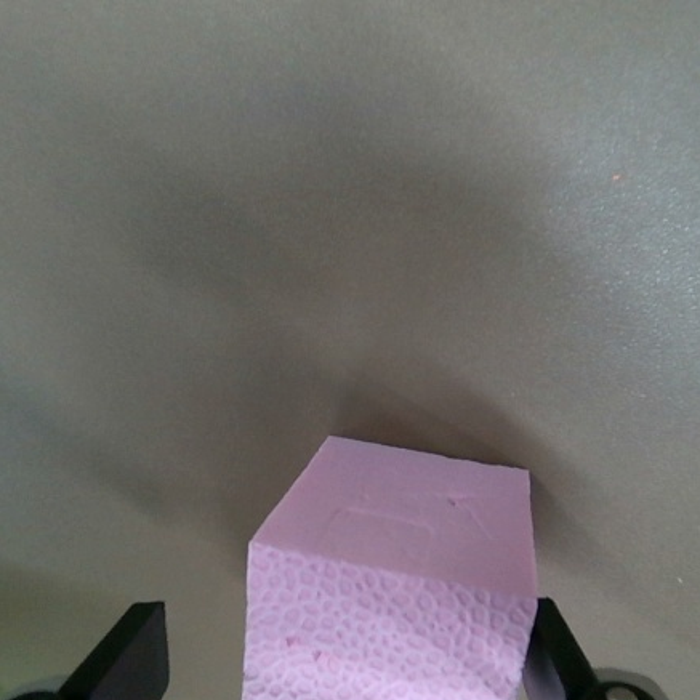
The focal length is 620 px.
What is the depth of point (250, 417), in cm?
18.7
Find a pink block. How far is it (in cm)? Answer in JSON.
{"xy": [393, 583], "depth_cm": 12.1}
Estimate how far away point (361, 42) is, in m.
0.152
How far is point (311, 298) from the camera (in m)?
0.173
